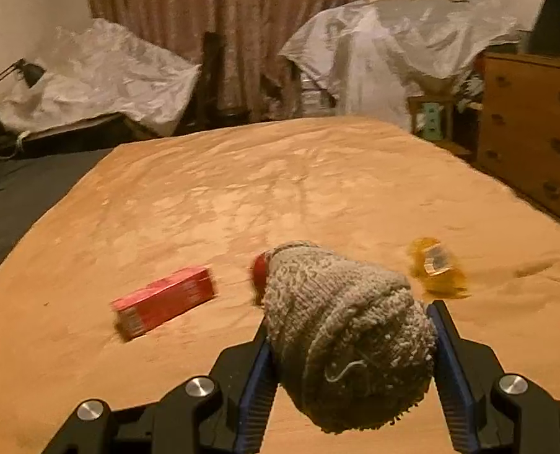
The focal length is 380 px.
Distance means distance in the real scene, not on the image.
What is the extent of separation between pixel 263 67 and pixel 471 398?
9.132 feet

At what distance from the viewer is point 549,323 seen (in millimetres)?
369

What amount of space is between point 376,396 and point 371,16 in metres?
2.382

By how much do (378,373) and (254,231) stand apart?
0.621m

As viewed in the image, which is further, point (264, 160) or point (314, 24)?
point (314, 24)

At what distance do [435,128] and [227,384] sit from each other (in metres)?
2.300

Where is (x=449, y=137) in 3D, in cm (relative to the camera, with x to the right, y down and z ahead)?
(100.8, -55.0, 209.2)

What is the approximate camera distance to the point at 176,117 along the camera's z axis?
2129mm

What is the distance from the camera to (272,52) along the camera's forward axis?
254.8 centimetres

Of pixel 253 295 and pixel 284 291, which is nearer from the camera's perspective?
pixel 284 291

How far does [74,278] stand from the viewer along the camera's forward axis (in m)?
0.600

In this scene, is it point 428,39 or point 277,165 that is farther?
point 428,39

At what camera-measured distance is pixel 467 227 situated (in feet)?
1.992

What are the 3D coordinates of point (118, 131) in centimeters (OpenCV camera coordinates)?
(-86.8, -48.8, 183.8)

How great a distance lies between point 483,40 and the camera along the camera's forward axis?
1797 mm

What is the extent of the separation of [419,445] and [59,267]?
2.168 feet

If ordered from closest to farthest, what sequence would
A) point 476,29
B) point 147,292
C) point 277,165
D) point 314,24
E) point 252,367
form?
point 252,367 < point 147,292 < point 277,165 < point 476,29 < point 314,24

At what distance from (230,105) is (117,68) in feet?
2.884

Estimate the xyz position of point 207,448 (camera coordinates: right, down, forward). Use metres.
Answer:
(-0.017, 0.045, 0.068)

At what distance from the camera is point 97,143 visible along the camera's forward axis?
68.18 inches

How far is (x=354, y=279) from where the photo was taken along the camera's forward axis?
0.100 meters

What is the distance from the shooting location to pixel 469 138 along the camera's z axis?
1937mm

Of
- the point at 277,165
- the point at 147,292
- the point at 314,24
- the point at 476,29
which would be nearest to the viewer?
the point at 147,292
